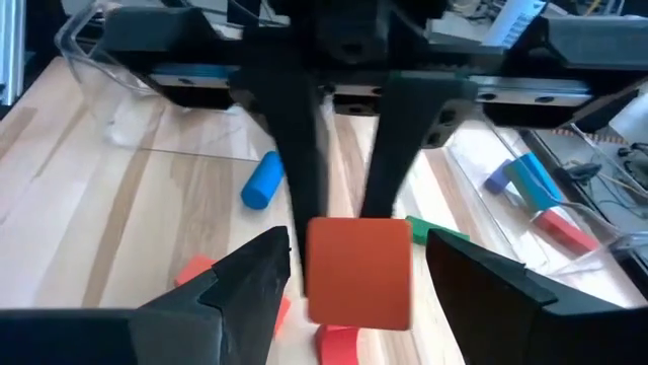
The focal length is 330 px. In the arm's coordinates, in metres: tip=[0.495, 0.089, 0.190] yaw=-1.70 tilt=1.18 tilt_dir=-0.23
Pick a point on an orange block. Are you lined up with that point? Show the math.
Orange block: pixel (358, 274)
Going straight down, the gripper lands: below the picture
Offset right in the picture ≈ -0.004 m
Offset up in the picture ≈ -0.018 m, after correcting for the viewing angle (in raw pixels, the point is above the landing spot)
Picture right, in the arm's axes = (cos(yaw), sin(yaw)) = (cos(-1.70), sin(-1.70)) = (-0.129, -0.992)
Picture up, in the arm's axes = (-sin(yaw), cos(yaw)) = (0.992, -0.129)
Move = offset right × picture right + offset up × picture up = -0.004 × (-0.129, -0.992) + (-0.018) × (0.992, -0.129) = (-0.017, 0.006) m
New position = tip + move = (0.495, 0.089) + (-0.017, 0.006) = (0.478, 0.095) m
Distance to move = √((-0.017)² + 0.006²) = 0.018 m
Lined up (within 0.02 m)? 0.018 < 0.02, so yes
